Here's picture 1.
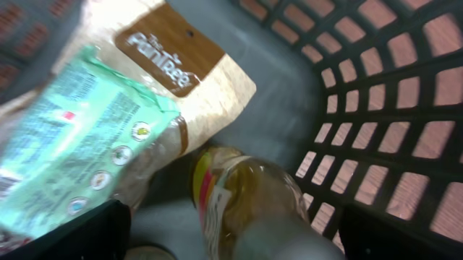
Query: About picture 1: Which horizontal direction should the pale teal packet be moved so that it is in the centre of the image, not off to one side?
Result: right
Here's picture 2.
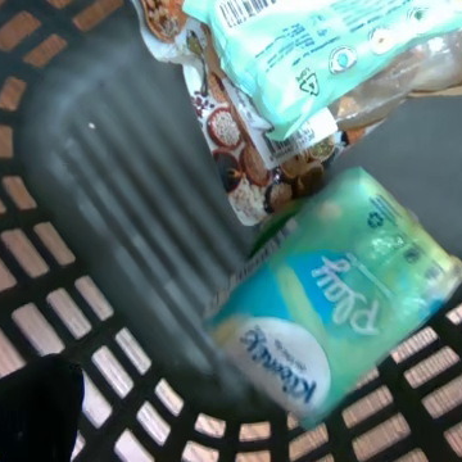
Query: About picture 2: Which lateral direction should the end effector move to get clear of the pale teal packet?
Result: left
